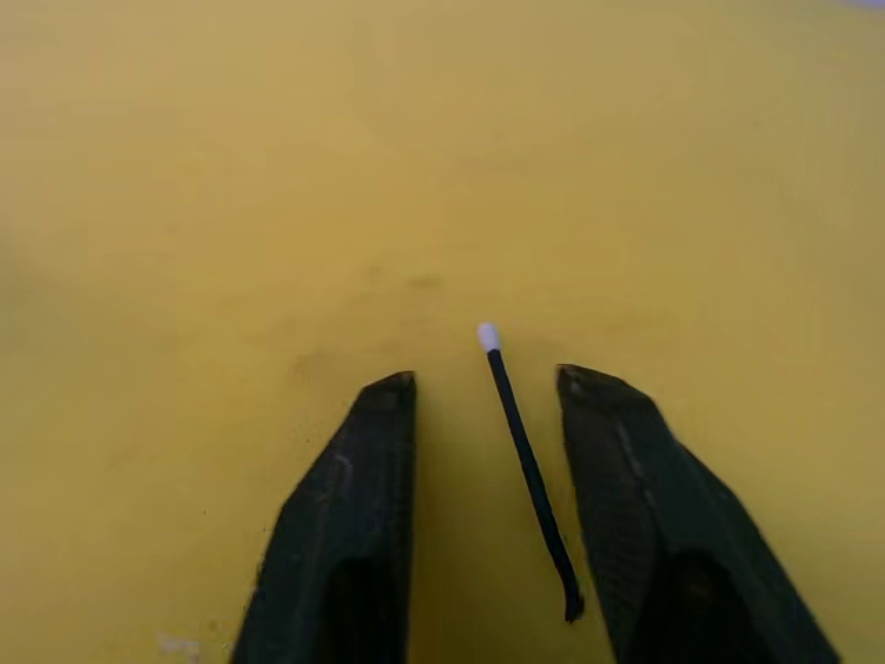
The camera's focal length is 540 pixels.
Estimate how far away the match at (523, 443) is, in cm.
10.0
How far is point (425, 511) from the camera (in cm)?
9.2
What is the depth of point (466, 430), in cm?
10.1
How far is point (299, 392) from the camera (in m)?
0.102
